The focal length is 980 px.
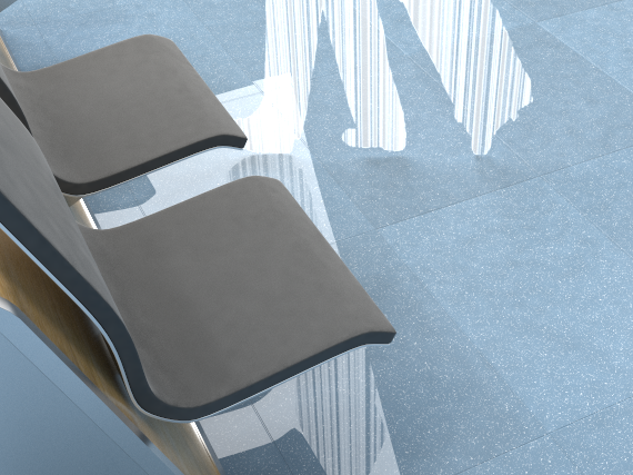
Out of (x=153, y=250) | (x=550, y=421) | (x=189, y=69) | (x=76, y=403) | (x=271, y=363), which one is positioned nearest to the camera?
(x=76, y=403)

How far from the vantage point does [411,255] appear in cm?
236

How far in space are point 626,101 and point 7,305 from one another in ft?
7.17

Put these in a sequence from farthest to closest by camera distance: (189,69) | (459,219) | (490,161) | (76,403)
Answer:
(490,161) > (459,219) > (189,69) > (76,403)

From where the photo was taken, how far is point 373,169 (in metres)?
2.65

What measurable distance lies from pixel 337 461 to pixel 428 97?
137 centimetres

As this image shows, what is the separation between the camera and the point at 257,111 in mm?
2643

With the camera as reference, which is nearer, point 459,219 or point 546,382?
point 546,382

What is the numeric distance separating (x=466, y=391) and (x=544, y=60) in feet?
4.71

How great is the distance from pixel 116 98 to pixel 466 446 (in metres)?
1.06

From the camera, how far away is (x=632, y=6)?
3.35 m

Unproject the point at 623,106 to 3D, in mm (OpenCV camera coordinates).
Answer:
(903, -386, 2856)

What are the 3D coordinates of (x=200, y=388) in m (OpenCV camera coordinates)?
(-0.18, 0.23, 1.54)

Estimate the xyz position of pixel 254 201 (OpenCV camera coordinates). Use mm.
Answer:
(-114, -66, 1862)

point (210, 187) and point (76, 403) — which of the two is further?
point (210, 187)

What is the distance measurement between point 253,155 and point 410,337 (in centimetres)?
82

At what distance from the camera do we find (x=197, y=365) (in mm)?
1577

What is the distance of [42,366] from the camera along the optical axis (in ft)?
4.01

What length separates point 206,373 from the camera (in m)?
1.56

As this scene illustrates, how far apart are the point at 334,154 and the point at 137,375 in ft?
4.58

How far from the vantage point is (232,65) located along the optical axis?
10.2ft

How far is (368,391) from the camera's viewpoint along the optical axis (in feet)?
6.65

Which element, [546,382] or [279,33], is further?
[279,33]
